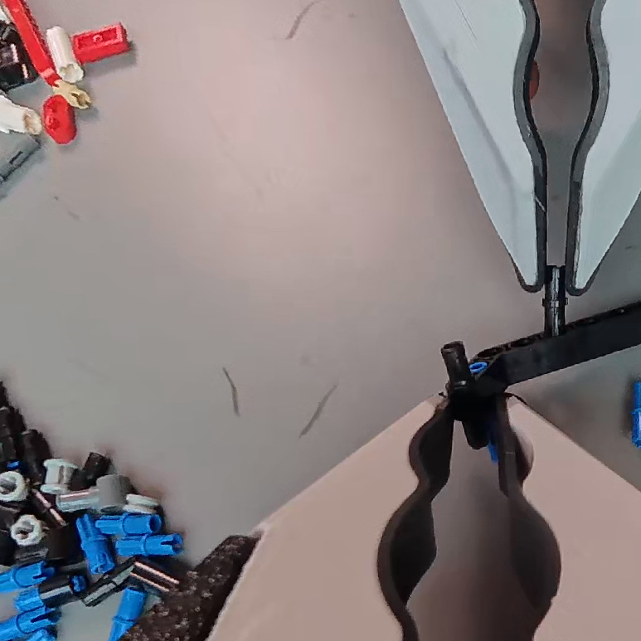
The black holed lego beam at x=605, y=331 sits 0.151m from the camera.
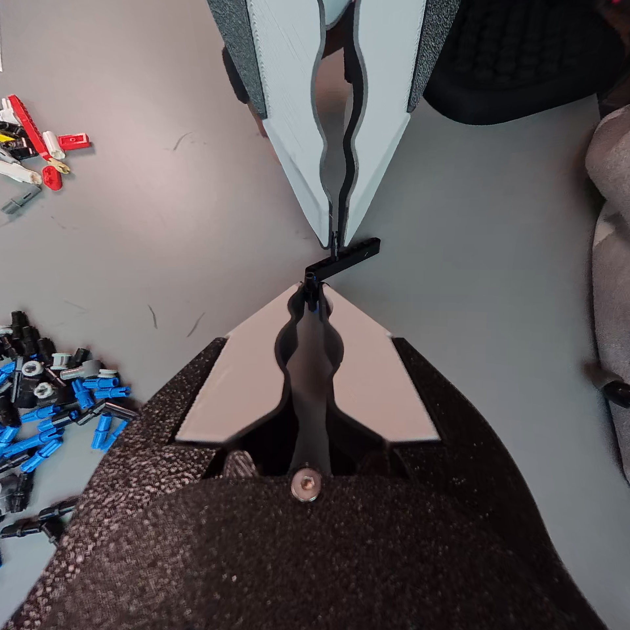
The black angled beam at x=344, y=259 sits 0.161m from the camera.
